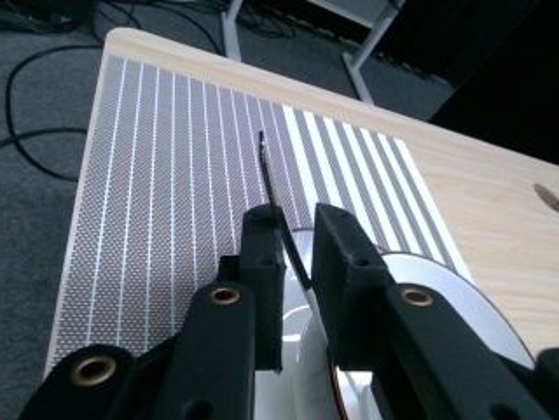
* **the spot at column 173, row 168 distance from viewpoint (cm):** 25.0
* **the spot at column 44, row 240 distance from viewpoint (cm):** 83.3
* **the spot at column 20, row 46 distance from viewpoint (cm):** 114.7
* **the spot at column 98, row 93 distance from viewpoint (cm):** 26.1
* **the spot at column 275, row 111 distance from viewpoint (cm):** 34.5
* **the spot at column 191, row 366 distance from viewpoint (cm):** 5.2
